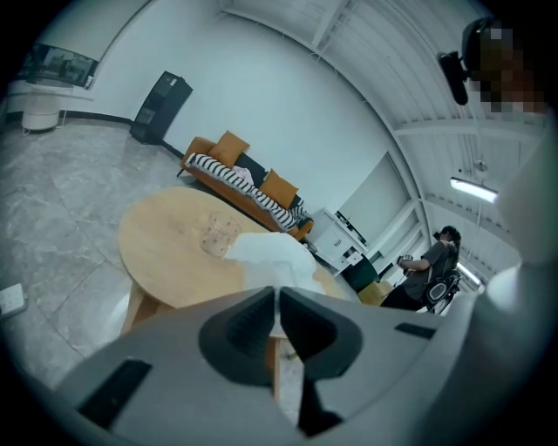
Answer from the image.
Find the orange sofa. Give the pixel, then the depth in feet.
(234, 193), 4 feet
